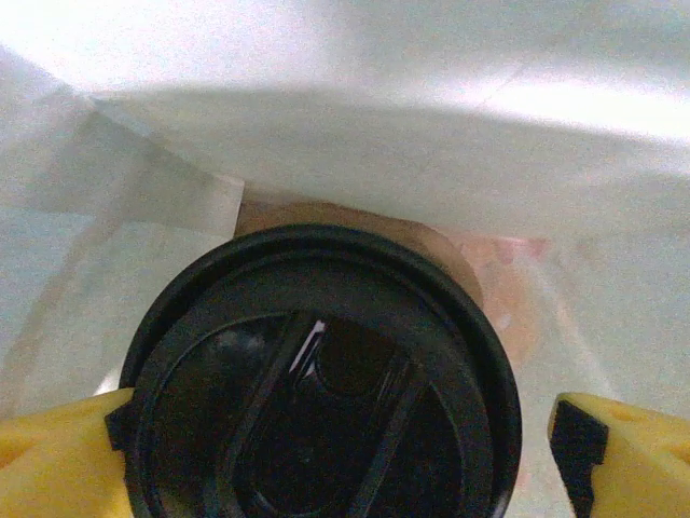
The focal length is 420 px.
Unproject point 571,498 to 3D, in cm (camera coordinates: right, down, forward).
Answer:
(4.7, 4.9, 8.5)

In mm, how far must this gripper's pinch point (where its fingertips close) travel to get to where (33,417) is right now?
61

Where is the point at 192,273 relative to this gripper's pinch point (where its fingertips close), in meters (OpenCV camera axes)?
(-0.037, -0.031, 0.004)

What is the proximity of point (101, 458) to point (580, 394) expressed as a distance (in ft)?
0.305

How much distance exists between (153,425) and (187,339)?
0.061 ft

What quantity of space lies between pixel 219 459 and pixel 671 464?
0.273ft

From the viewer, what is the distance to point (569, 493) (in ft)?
0.283

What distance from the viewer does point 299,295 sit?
0.290 feet

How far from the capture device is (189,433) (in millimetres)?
89

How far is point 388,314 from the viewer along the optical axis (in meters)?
0.085

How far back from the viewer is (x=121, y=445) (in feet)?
0.267

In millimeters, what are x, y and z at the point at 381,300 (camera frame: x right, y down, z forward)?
(7, 9, 87)

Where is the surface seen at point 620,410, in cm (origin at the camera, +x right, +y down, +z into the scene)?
(5.2, 2.9, 7.8)

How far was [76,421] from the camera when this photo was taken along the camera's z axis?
73mm

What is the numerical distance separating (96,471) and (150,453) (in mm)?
11

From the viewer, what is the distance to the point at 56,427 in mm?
71

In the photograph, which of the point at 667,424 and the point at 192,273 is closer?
the point at 667,424

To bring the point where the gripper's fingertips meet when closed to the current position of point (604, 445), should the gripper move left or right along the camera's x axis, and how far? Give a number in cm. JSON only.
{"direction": "right", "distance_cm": 4.5}

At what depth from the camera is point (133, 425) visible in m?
0.085

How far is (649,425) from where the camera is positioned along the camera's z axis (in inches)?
2.81

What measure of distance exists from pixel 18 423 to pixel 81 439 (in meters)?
0.014

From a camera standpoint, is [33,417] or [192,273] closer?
[33,417]

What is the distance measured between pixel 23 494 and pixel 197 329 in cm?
3.6
